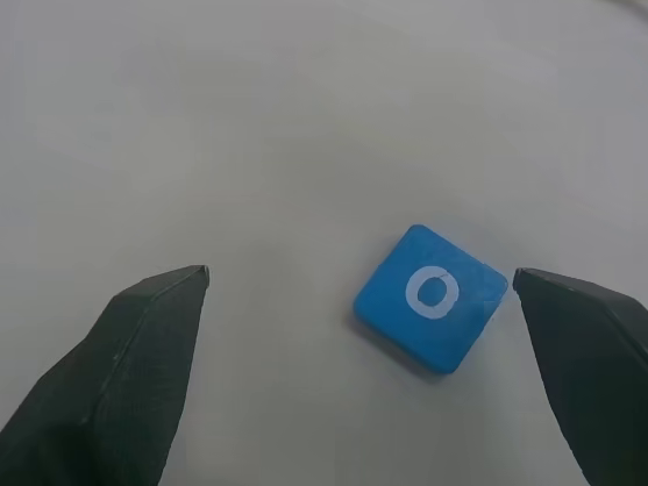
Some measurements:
Estimate how far from the lens the spot at pixel (525, 311) is. Give it in centimeters. Roughly is fine. Digits only. 10
What's the z-distance of the spot at pixel (163, 436) from the camera? Give it in centimeters. Roughly is fine. Digits only. 7
When you look at this picture and think about how far things are from the camera, which would you say is nearer, the small blue tile at (429, 297) or the spot at pixel (638, 313)? spot at pixel (638, 313)
What's the camera's distance to the spot at pixel (647, 14)? Give it in centimeters. Roughly is fine. Digits only. 15
What distance is the spot at pixel (475, 336) from the camera at? Give it in centimeters. Roughly is fine. Digits only. 11
Which one is closer up, the spot at pixel (455, 299) or the spot at pixel (620, 357)? spot at pixel (620, 357)
I need the actual distance from the small blue tile at (429, 297) to the spot at pixel (163, 436), not the on-screen one. Give it in centimeters. Roughly is fine. Digits only. 7
